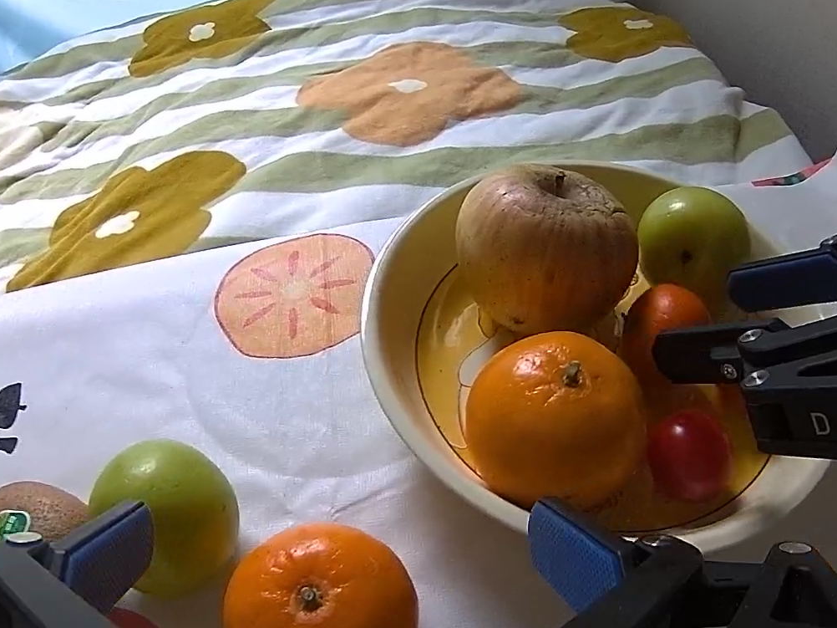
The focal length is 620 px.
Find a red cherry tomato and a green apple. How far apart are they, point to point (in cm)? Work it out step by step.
Red cherry tomato: at (687, 443), depth ≈ 18.8 cm
Green apple: at (190, 496), depth ≈ 19.1 cm
Difference in the image plane ≈ 16.6 cm
Depth difference = 19.1 - 18.8 = 0.3 cm
Straight-line distance = √(difference in the image plane² + depth difference²) = √(16.6² + 0.3²) = 16.6 cm
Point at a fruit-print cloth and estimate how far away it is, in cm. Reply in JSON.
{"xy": [232, 353], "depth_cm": 28.3}
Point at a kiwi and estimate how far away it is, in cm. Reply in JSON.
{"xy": [18, 508], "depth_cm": 20.2}
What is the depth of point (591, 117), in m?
0.68
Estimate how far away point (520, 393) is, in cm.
18.5
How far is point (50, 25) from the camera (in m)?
1.28
